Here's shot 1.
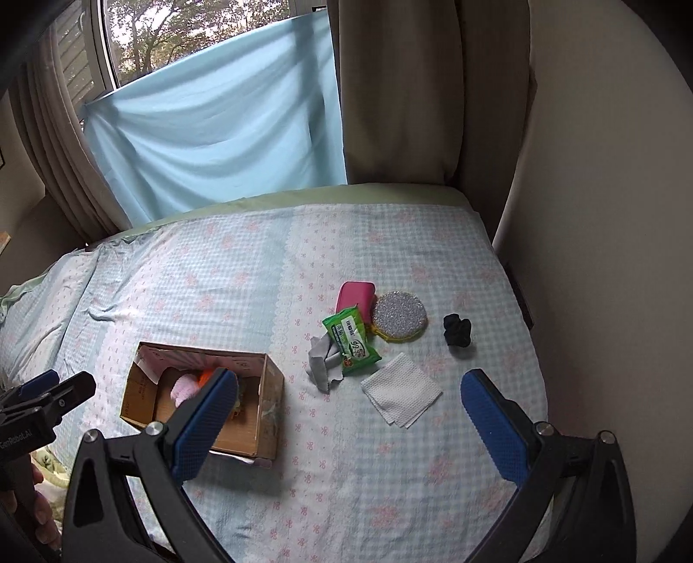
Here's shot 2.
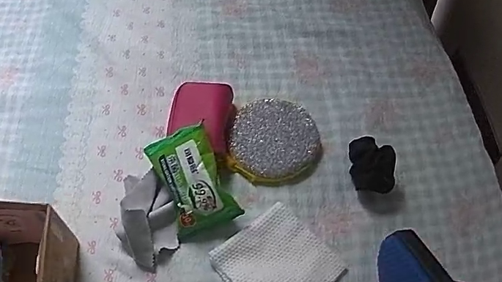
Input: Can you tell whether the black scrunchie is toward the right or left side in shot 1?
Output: right
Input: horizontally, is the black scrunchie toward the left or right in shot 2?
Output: right
